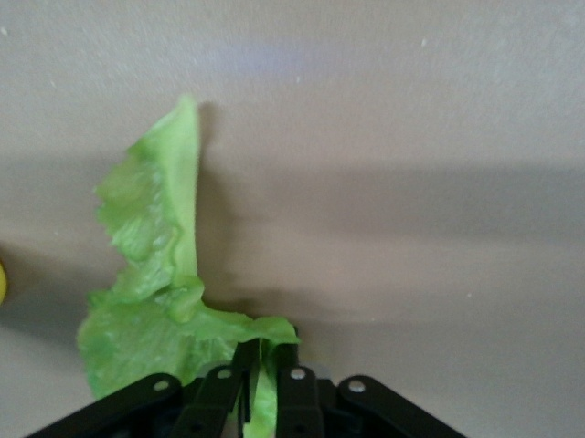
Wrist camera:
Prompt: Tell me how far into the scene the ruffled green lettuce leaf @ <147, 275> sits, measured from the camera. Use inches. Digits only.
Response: 5.7

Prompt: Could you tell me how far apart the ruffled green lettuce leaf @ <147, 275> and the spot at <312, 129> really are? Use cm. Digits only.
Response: 9.0

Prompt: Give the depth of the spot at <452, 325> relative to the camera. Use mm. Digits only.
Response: 160

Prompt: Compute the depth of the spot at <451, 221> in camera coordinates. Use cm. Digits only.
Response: 14.8

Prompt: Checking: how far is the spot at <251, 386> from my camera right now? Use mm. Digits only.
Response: 136

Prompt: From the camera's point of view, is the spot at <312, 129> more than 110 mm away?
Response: yes

